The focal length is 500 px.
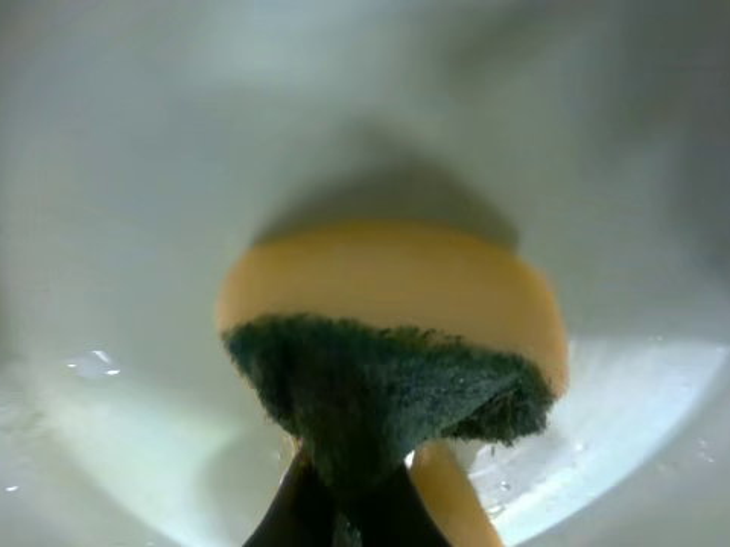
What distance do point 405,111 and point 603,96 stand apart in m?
0.04

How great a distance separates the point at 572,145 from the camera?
0.09 m

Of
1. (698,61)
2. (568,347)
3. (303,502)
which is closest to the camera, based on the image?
(303,502)

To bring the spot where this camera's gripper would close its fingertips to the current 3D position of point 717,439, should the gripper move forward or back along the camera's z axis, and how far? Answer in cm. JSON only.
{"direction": "forward", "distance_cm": 3.3}

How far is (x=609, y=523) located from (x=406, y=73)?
13.2 cm

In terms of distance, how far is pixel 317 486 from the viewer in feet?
0.22

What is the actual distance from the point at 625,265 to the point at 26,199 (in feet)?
0.36

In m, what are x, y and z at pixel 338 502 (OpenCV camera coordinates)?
(-0.004, 0.031, 0.066)

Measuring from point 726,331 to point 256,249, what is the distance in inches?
4.30

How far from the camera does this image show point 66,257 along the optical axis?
0.08 m

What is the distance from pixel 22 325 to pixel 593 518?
0.479ft

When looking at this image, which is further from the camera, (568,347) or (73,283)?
(568,347)

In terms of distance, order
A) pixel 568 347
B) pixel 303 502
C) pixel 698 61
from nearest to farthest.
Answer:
pixel 303 502 → pixel 698 61 → pixel 568 347

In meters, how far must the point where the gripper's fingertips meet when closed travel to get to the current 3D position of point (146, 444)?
0.04

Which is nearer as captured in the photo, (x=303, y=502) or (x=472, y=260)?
(x=303, y=502)

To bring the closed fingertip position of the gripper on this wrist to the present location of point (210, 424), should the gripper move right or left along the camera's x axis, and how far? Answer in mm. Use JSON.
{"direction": "left", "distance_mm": 27}

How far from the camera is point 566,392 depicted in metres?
0.12

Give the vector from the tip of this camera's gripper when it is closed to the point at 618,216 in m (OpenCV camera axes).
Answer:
(0.052, -0.045, 0.002)

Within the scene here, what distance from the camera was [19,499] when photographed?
92mm

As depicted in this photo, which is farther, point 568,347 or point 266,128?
point 568,347

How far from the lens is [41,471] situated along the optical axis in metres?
0.09

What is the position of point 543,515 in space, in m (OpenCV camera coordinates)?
(0.048, 0.065, 0.133)

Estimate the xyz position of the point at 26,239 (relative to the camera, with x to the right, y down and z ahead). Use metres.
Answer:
(-0.054, -0.005, 0.076)

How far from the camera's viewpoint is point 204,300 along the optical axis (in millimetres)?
86

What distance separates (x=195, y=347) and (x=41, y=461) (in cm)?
3.9

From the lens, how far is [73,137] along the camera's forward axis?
72mm

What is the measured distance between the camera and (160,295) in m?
0.08
